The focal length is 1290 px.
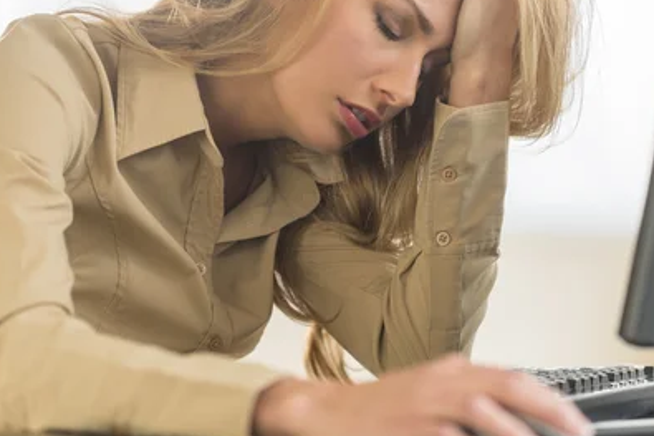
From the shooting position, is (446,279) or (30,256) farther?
(446,279)

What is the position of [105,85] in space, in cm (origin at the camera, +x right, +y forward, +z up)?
(-22, 126, 13)

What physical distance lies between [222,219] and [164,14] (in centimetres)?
25

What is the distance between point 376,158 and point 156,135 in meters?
0.46

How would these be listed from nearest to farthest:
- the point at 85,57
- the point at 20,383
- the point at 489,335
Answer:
the point at 20,383, the point at 85,57, the point at 489,335

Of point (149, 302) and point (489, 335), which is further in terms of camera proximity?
point (489, 335)

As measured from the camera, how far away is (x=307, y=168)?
1.66 meters

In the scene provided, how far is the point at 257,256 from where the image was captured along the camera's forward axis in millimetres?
1614

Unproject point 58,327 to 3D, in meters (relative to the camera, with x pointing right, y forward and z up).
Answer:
(-0.18, 0.88, -0.07)

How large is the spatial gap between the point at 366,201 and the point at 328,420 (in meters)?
0.99

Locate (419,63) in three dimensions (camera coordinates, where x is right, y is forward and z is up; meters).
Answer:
(0.11, 1.48, 0.18)

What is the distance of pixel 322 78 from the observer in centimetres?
147

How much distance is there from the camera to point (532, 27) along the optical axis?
1538mm

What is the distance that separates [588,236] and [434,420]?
3.24m

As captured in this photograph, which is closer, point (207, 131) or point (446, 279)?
point (207, 131)

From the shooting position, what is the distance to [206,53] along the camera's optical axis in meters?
1.41

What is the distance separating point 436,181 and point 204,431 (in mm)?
837

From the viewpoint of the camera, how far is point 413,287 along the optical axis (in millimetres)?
1638

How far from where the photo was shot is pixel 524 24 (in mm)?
1531

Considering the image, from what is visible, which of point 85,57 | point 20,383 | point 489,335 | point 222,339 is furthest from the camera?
point 489,335

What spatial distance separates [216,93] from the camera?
1551 millimetres

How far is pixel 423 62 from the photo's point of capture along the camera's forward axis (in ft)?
4.97

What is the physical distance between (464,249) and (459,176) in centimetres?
10
